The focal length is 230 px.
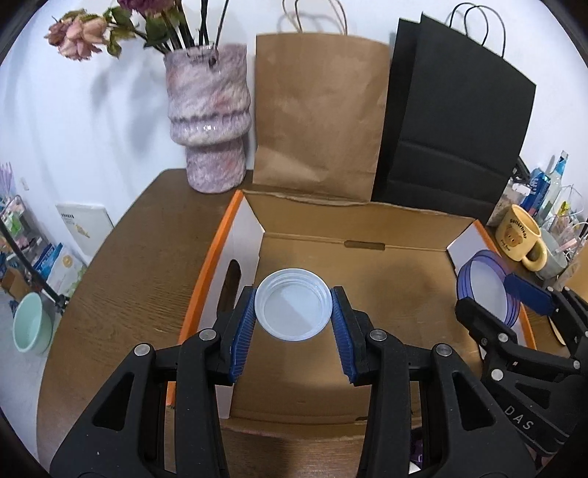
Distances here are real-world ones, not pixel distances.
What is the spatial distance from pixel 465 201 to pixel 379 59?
27.4cm

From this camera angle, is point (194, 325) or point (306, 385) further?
point (306, 385)

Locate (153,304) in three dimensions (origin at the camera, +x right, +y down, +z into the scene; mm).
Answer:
(-156, 80, 211)

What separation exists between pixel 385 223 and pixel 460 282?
0.498 feet

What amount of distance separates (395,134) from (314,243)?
19.3 centimetres

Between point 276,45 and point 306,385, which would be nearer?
point 306,385

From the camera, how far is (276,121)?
1.069 ft

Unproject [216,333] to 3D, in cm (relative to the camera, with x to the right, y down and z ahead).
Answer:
(-2.8, 3.6, 7.3)

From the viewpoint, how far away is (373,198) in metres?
0.366

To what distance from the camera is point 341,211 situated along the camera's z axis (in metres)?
0.261

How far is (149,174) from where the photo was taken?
46.6cm

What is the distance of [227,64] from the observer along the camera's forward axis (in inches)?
8.85

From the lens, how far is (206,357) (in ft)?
0.207

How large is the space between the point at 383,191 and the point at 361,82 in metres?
0.171

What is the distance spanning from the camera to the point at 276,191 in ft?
1.224

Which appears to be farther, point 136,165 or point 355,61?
point 136,165

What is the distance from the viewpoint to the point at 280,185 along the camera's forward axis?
14.77 inches

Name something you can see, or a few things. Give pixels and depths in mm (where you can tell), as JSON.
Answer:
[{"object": "black paper bag", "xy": [452, 117], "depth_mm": 230}, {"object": "open cardboard box", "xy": [368, 228], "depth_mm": 275}, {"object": "brown paper bag", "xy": [320, 110], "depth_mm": 296}, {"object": "small clear plastic lid", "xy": [293, 304]}]
